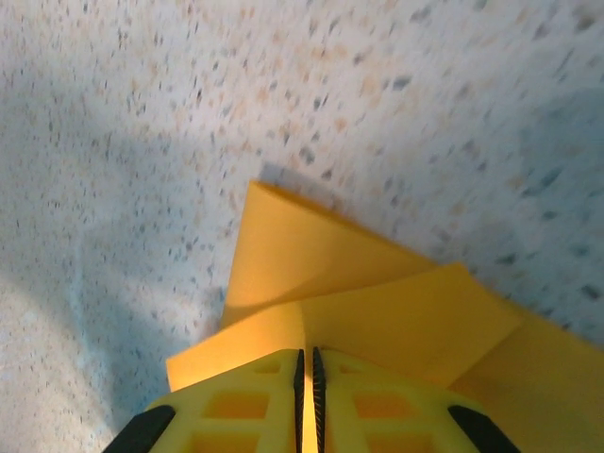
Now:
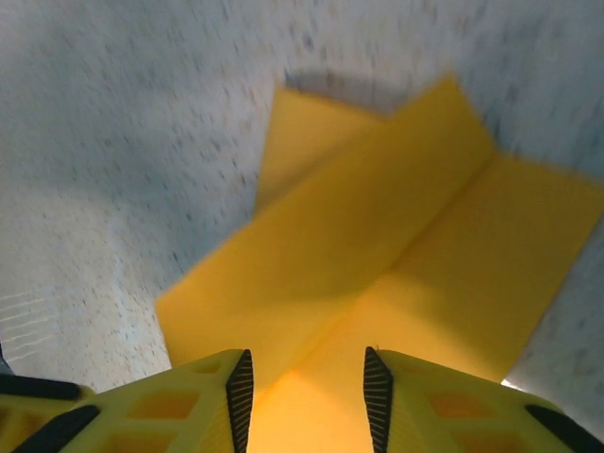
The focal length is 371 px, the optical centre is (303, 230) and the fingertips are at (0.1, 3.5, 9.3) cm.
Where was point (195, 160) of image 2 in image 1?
[161, 255]
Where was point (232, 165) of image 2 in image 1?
[206, 271]
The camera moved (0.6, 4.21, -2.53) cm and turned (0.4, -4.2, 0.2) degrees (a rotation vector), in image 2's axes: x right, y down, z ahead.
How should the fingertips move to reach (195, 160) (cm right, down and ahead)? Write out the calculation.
Match in image 1: (161, 255)
Lens distortion: small
Without the rotation = (161, 255) rotated by (-0.4, 4.2, -0.2) degrees = (191, 257)
Parallax in y = 257 - 160 = 97 px
Pixels from centre = 257 - 230 = 27 px
Depth = (focal length * move down - pixels from centre * move ahead) / parallax = (371 * 4.21 - 27 * (-2.53)) / 97 = (1561.91 - (-68.31)) / 97 = 1630.22 / 97 = 16.8 cm
Right of the camera = (x - centre x) * depth / focal length = (195 - 303) * 16.8 / 371 = -4.9 cm
Down from the camera = (y - centre y) * depth / focal length = (160 - 230) * 16.8 / 371 = -3.2 cm
Offset = (right, down, depth) - fingertips = (-4.9, -3.2, 16.8) - (0.1, 3.5, 9.3) = (-5.0, -6.7, 7.5) cm
Between the fingers? no
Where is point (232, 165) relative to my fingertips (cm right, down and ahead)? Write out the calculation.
Match in image 1: (206, 271)
Lens distortion: small
Without the rotation = (206, 271) rotated by (-0.4, 4.2, -0.2) degrees = (235, 273)
Parallax in y = 273 - 165 = 108 px
Pixels from centre = 273 - 230 = 43 px
Depth = (focal length * move down - pixels from centre * move ahead) / parallax = (371 * 4.21 - 43 * (-2.53)) / 108 = (1561.91 - (-108.79)) / 108 = 1670.7 / 108 = 15.5 cm
Right of the camera = (x - centre x) * depth / focal length = (232 - 303) * 15.5 / 371 = -3.0 cm
Down from the camera = (y - centre y) * depth / focal length = (165 - 230) * 15.5 / 371 = -2.7 cm
Offset = (right, down, depth) - fingertips = (-3.0, -2.7, 15.5) - (0.1, 3.5, 9.3) = (-3.1, -6.2, 6.2) cm
Between the fingers? no
